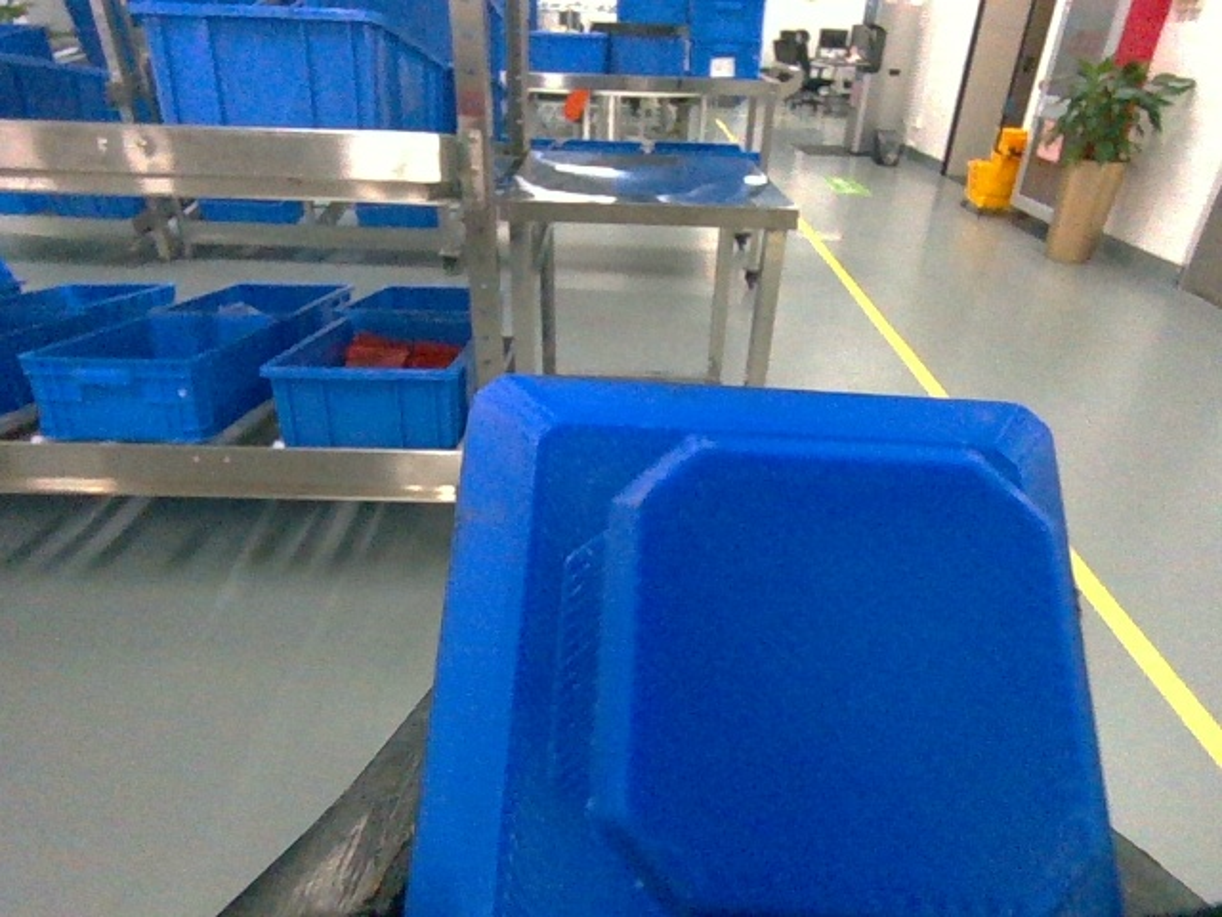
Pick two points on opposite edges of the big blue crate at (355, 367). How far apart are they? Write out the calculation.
True size ~ 35.7 cm
Endpoints: (264, 367), (468, 367)
Size in pixels = 468 - 264 = 204 px
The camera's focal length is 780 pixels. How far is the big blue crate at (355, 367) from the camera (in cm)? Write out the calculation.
Distance = focal length * true size / size in pixels = 780 * 35.7 / 204 = 136.5 cm
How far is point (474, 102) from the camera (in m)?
1.232
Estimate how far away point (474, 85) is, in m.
1.220
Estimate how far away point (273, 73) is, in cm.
111.0
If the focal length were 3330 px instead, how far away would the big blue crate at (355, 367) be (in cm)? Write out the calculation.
Distance = focal length * true size / size in pixels = 3330 * 35.7 / 204 = 582.8 cm
